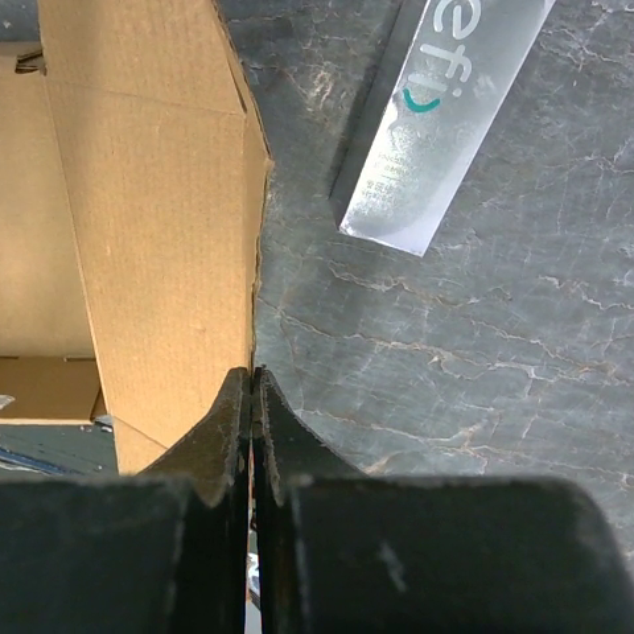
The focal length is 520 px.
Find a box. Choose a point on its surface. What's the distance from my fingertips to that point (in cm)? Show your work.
Where the fingertips would meet: at (250, 381), depth ≈ 14.9 cm
Box: at (455, 53), depth ≈ 18.8 cm
Ahead = object depth - fingertip depth = 18.8 - 14.9 = 3.9 cm
Right of the fingertips ≈ 7.5 cm
Down from the fingertips ≈ -11.6 cm
Total distance = √(ahead² + right² + down²) = √(3.9² + 7.5² + (-11.6)²) = 14.4 cm
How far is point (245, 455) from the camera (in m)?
0.089
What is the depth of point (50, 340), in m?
0.312
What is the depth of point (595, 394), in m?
0.336
